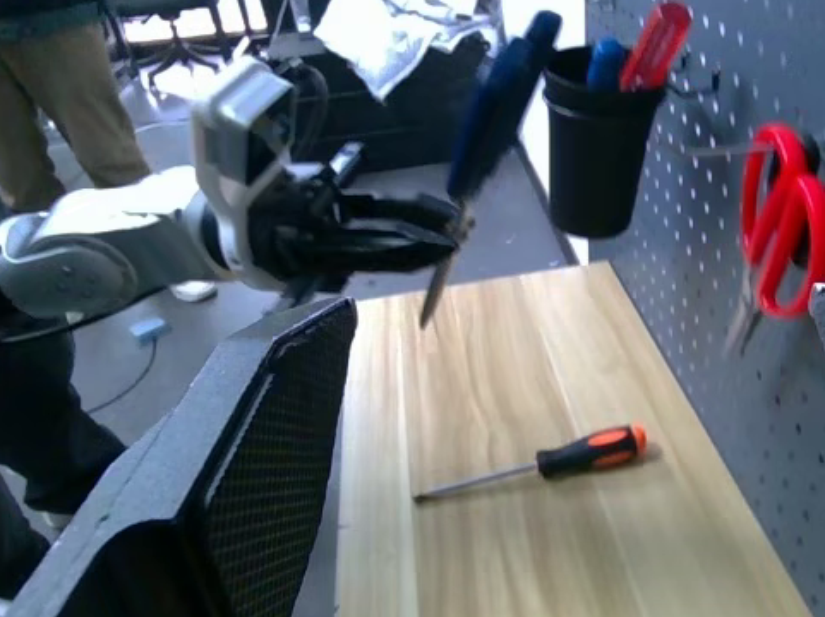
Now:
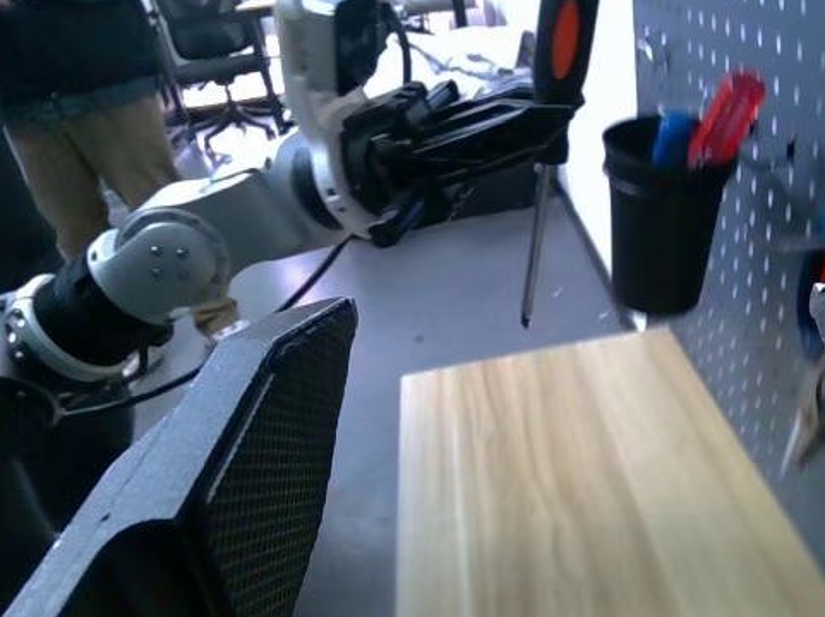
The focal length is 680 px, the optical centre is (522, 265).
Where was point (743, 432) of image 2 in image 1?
[670, 355]
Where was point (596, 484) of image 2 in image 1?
[531, 399]
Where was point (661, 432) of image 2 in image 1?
[594, 355]
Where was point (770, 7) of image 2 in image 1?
out of view
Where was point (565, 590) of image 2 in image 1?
[498, 489]
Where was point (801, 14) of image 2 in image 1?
out of view
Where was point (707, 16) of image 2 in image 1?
out of view
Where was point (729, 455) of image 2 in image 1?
[656, 374]
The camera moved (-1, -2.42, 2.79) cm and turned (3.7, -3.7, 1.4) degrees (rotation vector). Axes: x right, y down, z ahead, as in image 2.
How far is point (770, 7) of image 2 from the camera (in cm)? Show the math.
In image 1: out of view, so can't triangulate
Estimated depth ~ 37.4 cm
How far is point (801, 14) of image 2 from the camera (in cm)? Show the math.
In image 1: out of view, so can't triangulate
Estimated depth ~ 34.4 cm
